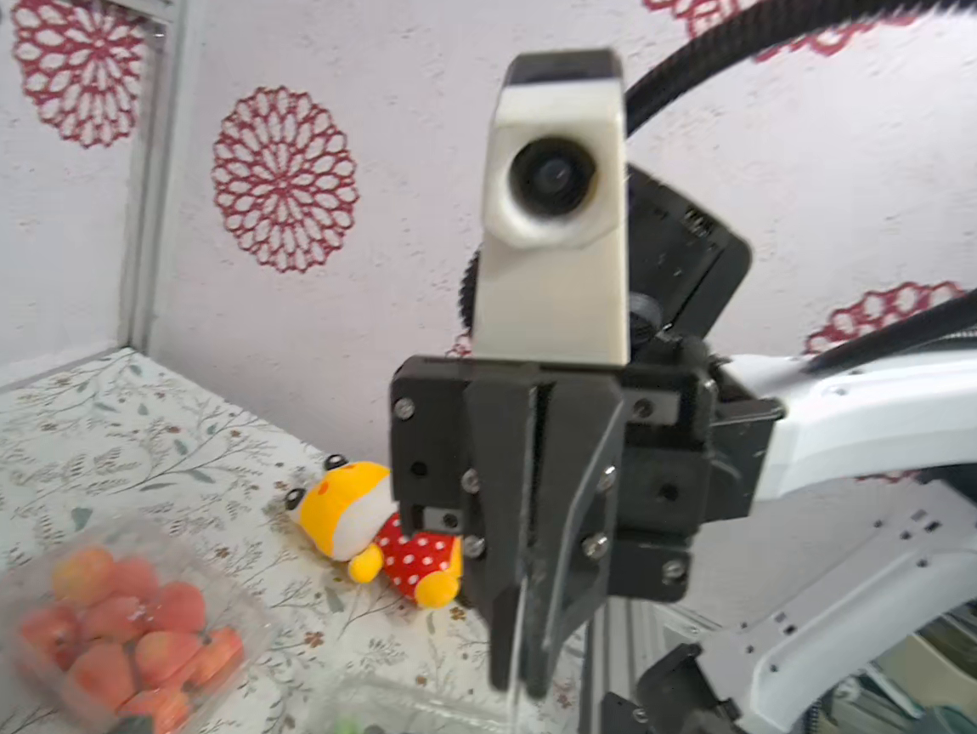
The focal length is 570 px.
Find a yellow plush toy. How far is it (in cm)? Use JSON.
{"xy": [344, 512], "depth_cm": 56.9}
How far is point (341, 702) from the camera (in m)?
0.453
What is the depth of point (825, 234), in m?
0.553
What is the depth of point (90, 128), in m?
0.652
